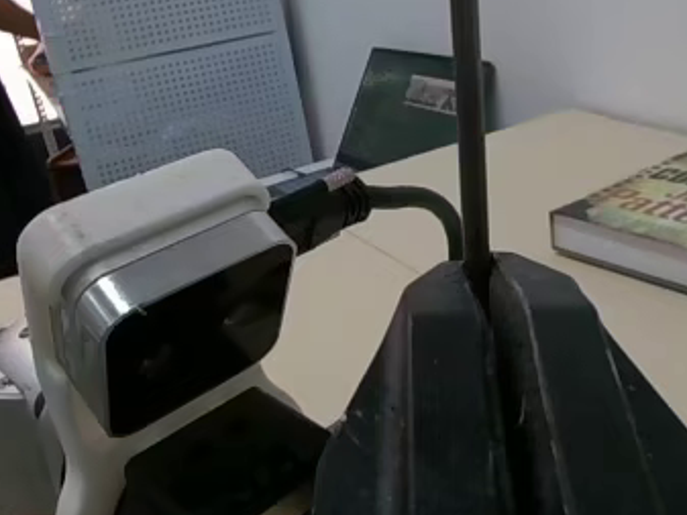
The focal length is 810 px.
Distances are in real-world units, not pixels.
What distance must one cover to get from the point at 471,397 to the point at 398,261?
577mm

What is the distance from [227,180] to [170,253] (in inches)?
0.84

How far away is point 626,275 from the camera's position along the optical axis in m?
0.59

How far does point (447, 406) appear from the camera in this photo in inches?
2.62

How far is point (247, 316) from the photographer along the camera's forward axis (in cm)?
16.6

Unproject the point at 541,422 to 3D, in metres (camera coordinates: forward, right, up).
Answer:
(0.066, 0.016, -0.013)

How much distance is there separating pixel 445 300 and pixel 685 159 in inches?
27.95

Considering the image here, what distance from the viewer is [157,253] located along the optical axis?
153mm

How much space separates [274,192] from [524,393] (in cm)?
11.3

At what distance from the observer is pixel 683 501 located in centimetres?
6.1

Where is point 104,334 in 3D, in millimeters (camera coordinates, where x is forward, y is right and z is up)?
(143, -41, -13)

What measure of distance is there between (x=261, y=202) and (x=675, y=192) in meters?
0.57

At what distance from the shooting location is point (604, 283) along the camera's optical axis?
0.58m

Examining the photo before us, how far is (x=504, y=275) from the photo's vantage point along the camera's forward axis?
8.6 centimetres

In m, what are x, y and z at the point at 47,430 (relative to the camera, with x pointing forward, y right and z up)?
(0.215, -0.076, -0.044)

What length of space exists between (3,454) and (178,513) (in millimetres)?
77

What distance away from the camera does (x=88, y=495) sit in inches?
7.25

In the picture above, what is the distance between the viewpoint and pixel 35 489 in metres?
0.23
